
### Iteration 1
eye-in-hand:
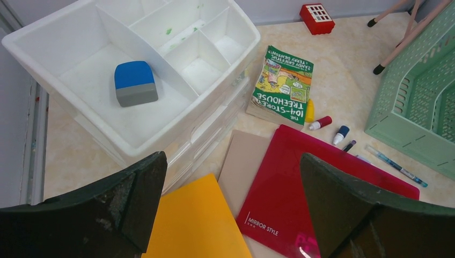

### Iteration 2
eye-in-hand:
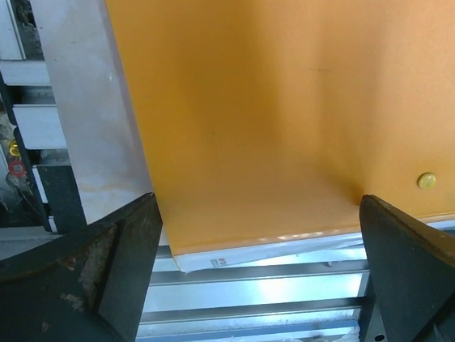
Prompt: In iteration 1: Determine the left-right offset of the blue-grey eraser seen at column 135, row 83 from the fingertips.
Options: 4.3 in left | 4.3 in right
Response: 4.3 in left

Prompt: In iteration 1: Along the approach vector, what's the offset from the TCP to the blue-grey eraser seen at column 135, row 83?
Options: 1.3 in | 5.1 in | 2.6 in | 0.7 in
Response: 5.1 in

